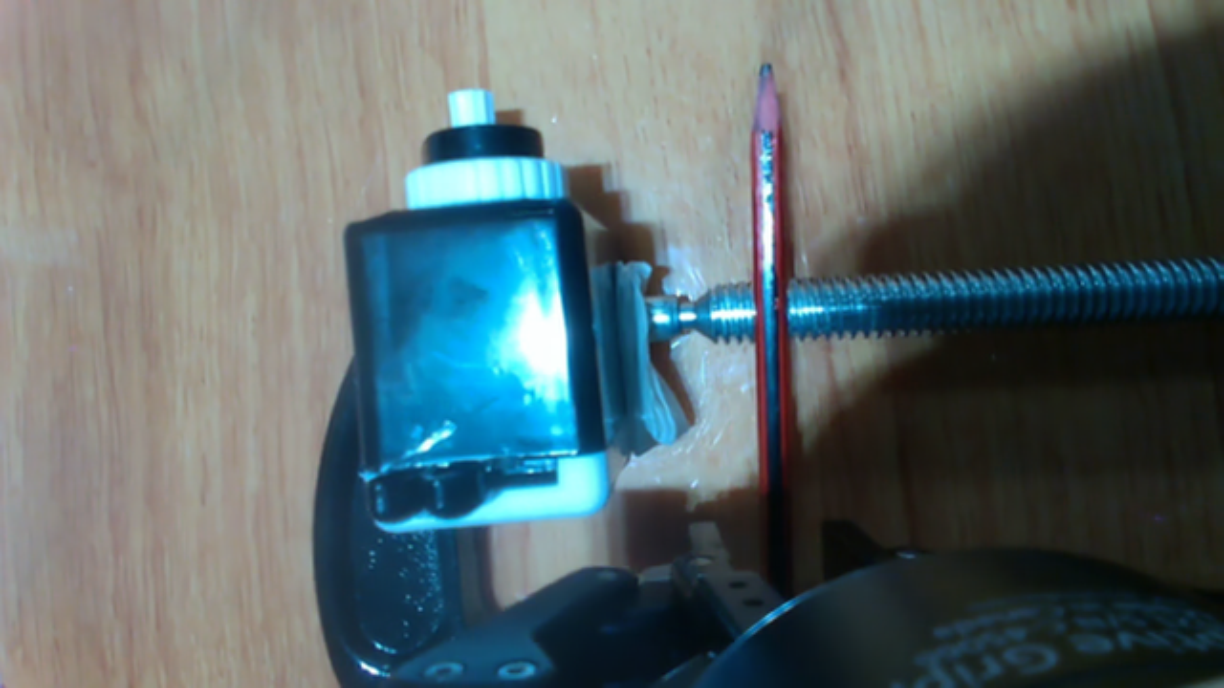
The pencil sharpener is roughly 44 mm across.
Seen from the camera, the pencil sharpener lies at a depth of 151 mm.
